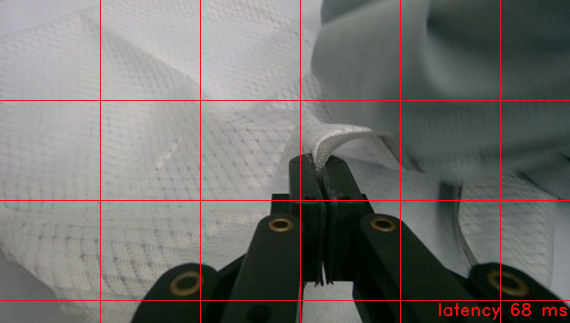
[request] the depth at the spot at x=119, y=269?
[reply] 0.144 m
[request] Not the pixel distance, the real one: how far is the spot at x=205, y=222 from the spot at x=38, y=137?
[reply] 0.125 m
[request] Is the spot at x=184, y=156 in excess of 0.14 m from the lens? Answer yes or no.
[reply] yes
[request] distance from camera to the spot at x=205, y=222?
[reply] 0.162 m
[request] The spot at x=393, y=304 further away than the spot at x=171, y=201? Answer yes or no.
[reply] no
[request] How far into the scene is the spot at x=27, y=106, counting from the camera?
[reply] 0.197 m
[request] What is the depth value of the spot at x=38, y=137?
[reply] 0.184 m
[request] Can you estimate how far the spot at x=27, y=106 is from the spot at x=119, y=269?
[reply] 0.141 m
